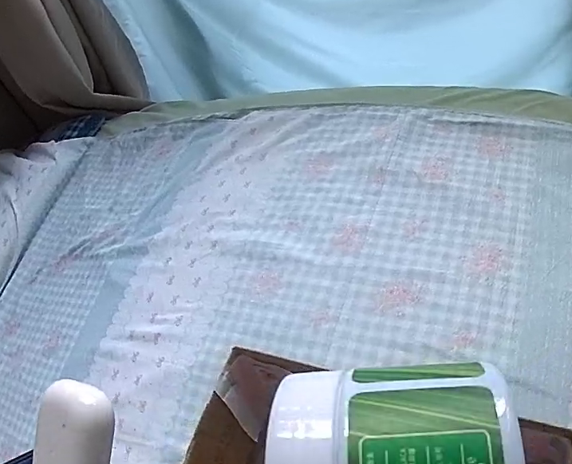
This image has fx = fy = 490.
How far is it from the surface at (x=313, y=41) over to the surface at (x=177, y=266)? Answer in a sentence.
=> Taking depth into account, the surface at (x=313, y=41) and the surface at (x=177, y=266) are 612mm apart.
How far off is the surface at (x=406, y=191) from the surface at (x=173, y=242)? Answer in a sentence.
=> Measured point to point, the surface at (x=173, y=242) and the surface at (x=406, y=191) are 348mm apart.
Where along the depth axis is the surface at (x=403, y=72), counting from the camera? Answer in a sentence.
=> From where the picture was taken, the surface at (x=403, y=72) is about 999mm away.
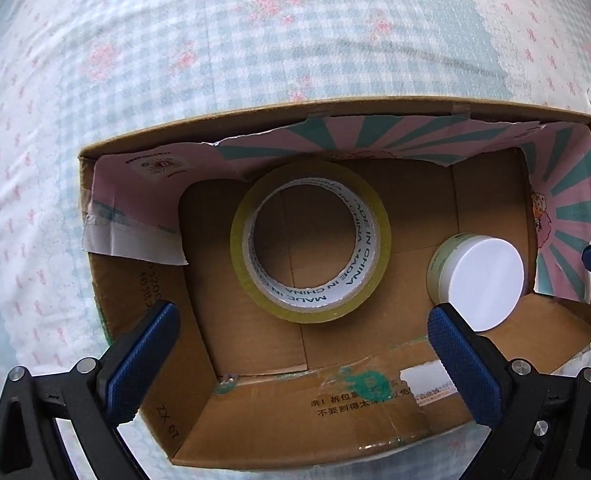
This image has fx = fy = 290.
How far is it from the surface at (x=423, y=349) over to the surface at (x=471, y=393)? Answer in a sentence.
=> Taking depth into account, the surface at (x=423, y=349) and the surface at (x=471, y=393) are 133mm apart.
How far off is the surface at (x=331, y=388) from the surface at (x=108, y=55)? Answer in a sentence.
=> Measured point to point, the surface at (x=108, y=55) and the surface at (x=331, y=388) are 330mm apart.
Where along the depth axis is the surface at (x=331, y=388), counting from the camera? Answer in a sentence.
=> From where the picture was taken, the surface at (x=331, y=388) is about 177mm away.
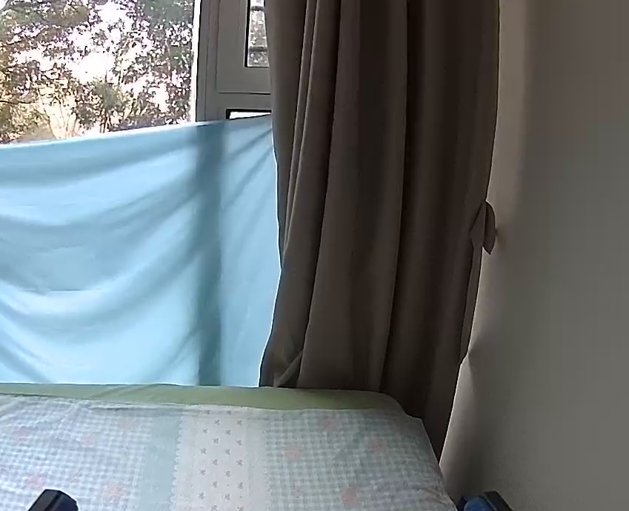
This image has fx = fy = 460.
How far is it from the surface at (x=207, y=418) over to the surface at (x=178, y=222)? Answer in a sentence.
=> Taking depth into account, the surface at (x=207, y=418) and the surface at (x=178, y=222) are 511mm apart.
How far off is the surface at (x=218, y=304) from the surface at (x=35, y=189)? Answer in a sentence.
=> Measured point to point, the surface at (x=35, y=189) and the surface at (x=218, y=304) are 611mm apart.
Where along the depth axis is the surface at (x=207, y=418), counting from the camera? Answer in a sentence.
=> From where the picture was taken, the surface at (x=207, y=418) is about 916mm away.
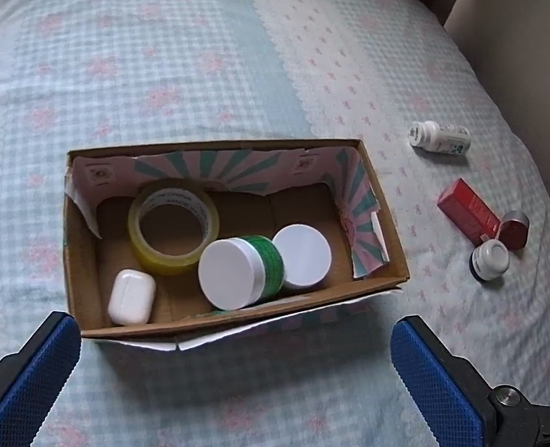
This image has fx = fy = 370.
How far is it from the surface at (x=533, y=371) over to the surface at (x=255, y=98)? Answer in a sentence.
=> Taking depth into account, the surface at (x=533, y=371) and the surface at (x=255, y=98) are 615mm apart.
How far off is the surface at (x=10, y=307) from the surface at (x=125, y=324)? Answer in a sentence.
=> Measured point to point, the surface at (x=125, y=324) and the surface at (x=10, y=307) are 137mm apart.
Where along the depth axis is the surface at (x=533, y=371), counting from the camera? Answer in a sentence.
=> From where the picture was taken, the surface at (x=533, y=371) is about 454mm away.
